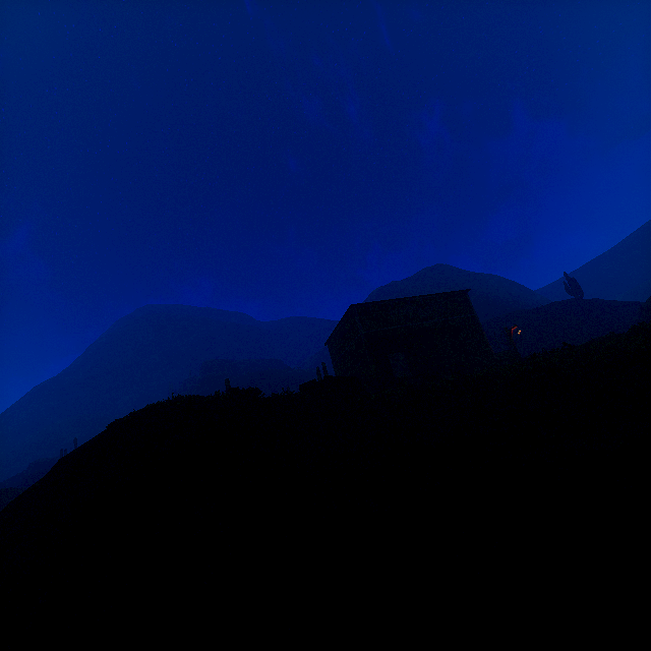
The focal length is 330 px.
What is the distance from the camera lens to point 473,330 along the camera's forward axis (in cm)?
2519

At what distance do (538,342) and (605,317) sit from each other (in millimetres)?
7711

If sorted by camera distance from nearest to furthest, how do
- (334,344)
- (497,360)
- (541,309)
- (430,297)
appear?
1. (497,360)
2. (430,297)
3. (334,344)
4. (541,309)

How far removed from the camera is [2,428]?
237ft

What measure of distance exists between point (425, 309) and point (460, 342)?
3865 millimetres

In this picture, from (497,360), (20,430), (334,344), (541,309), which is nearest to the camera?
(497,360)

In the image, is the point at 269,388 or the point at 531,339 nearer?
the point at 531,339

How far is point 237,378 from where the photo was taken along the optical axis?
54875 millimetres

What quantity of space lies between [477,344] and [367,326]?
28.9ft

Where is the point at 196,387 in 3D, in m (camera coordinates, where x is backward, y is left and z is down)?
(-59.16, 23.39, 11.18)

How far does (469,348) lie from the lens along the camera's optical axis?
24.4m

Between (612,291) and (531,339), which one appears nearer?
(531,339)

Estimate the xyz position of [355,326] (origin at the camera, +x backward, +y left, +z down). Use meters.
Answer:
(-23.66, -2.18, 0.04)

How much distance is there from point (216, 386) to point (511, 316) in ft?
148

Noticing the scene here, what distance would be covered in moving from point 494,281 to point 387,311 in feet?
159

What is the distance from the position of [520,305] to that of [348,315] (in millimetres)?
40970

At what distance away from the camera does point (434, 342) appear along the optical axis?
23.9 meters

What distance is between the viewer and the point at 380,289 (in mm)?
77562

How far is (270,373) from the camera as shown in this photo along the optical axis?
5422 cm

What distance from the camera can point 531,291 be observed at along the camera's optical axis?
6362 cm

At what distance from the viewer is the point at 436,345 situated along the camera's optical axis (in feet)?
78.3

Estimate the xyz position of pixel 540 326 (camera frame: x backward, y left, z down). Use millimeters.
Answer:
(-37281, -24641, 58)

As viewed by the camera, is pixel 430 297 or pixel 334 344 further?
pixel 334 344
